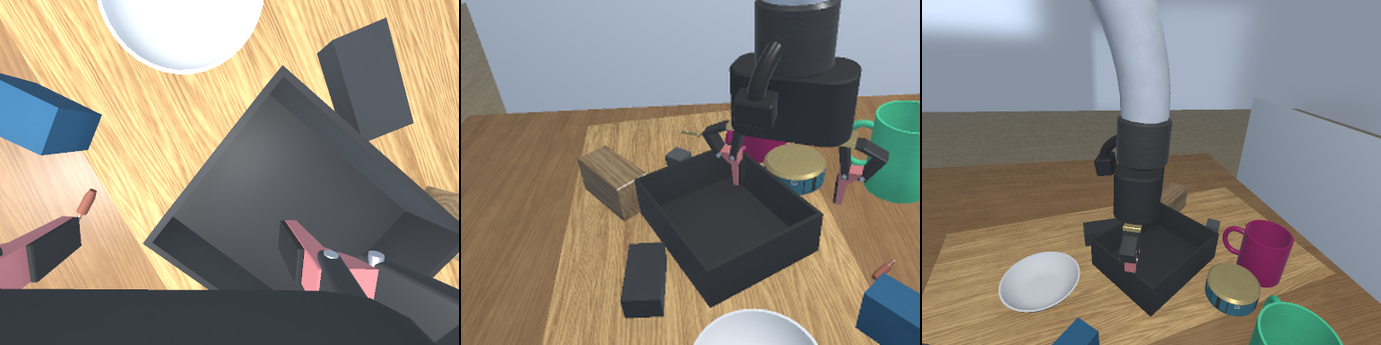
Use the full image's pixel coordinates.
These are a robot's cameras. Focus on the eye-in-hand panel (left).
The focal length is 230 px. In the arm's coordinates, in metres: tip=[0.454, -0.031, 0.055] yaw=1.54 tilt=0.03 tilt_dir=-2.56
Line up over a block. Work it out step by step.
Block: at (43, 119)
Going straight down, the gripper lands at: (202, 185)
Gap right in the image ≈ -0.100 m
Gap up in the image ≈ 0.053 m
Image right, in the arm's axes = (cos(yaw), sin(yaw)) = (cos(1.54), sin(1.54)) = (0.031, 1.000)
Image up, in the arm's axes = (-sin(yaw), cos(yaw)) = (-1.000, 0.031)
Move = gap right * image right + gap up * image up = -0.100 * (0.031, 1.000) + 0.053 * (-1.000, 0.031) = (-0.056, -0.098) m
New position = tip + move = (0.454, -0.031) + (-0.056, -0.098) = (0.398, -0.129) m
Distance to move = sqrt((-0.056)^2 + (-0.098)^2) = 0.113 m
Lined up before the move (within 0.02 m)? 0.113 >= 0.02, so no
